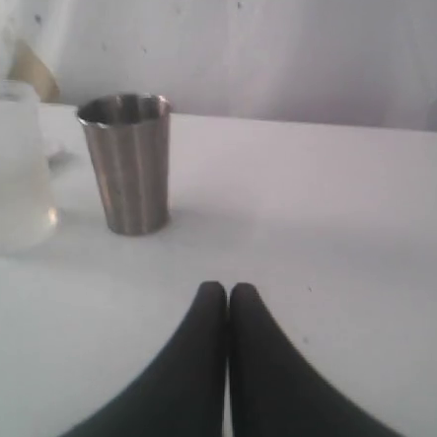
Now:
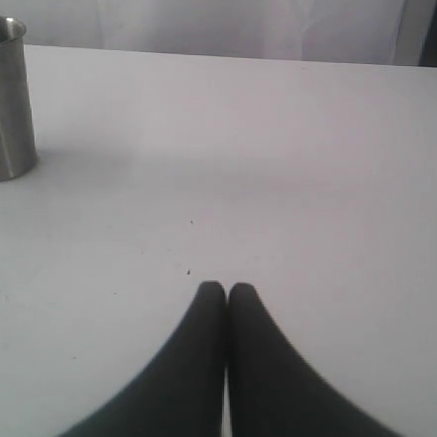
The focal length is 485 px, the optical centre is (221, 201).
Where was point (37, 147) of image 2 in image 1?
[171, 207]
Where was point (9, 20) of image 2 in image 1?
[162, 99]
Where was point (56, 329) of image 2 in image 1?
hidden
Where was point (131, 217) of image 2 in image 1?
[250, 281]
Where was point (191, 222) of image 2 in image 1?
[308, 291]
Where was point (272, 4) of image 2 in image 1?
[398, 76]
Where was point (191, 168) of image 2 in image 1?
[310, 236]
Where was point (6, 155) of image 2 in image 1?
[144, 214]
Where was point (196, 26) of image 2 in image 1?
[320, 96]
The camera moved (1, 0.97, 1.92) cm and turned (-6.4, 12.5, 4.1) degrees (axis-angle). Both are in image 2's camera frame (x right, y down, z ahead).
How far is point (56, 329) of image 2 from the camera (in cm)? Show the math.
Same point in image 1: hidden, so can't triangulate
Depth by eye ≈ 30.2 cm
